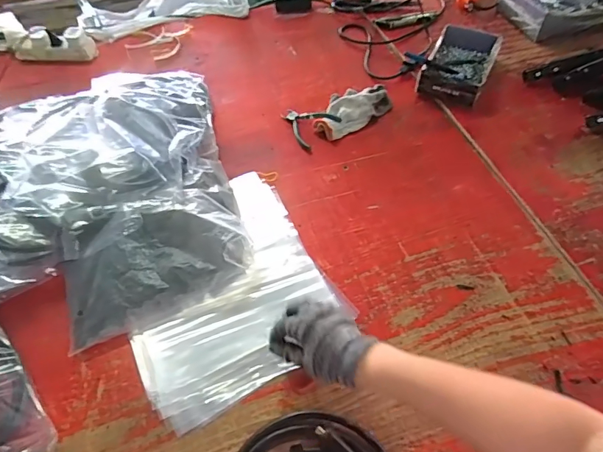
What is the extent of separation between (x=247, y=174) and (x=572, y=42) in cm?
80.9

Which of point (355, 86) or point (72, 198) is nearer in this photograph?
point (72, 198)

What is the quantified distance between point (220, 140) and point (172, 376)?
1.471 ft

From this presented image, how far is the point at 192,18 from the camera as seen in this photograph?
3.647ft

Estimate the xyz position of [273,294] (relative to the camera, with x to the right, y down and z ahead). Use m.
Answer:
(-0.041, 0.100, 0.622)

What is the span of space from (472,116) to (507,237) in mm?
273

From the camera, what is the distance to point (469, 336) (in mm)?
574

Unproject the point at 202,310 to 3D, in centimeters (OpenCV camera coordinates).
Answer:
(-14.1, 12.1, 61.2)

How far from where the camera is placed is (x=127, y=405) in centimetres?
53.5

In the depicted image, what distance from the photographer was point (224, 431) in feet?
1.691

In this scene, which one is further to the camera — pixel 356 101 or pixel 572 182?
pixel 356 101

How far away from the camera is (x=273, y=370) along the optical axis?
0.557 metres

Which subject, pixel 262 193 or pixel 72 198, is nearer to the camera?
pixel 72 198

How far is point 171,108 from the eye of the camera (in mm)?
802

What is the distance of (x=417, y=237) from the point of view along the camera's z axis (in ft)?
2.214

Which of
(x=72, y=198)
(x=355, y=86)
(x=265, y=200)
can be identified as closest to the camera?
(x=72, y=198)

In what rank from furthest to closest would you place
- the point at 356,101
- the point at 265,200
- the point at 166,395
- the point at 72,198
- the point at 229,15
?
the point at 229,15 > the point at 356,101 > the point at 265,200 > the point at 72,198 > the point at 166,395

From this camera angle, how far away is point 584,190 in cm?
71.7

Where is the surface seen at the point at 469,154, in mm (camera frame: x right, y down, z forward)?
(298, -126, 767)

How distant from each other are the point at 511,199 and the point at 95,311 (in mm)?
654

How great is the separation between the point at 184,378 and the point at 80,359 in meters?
0.147

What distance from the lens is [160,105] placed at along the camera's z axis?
2.630 feet

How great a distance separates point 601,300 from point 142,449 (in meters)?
0.632
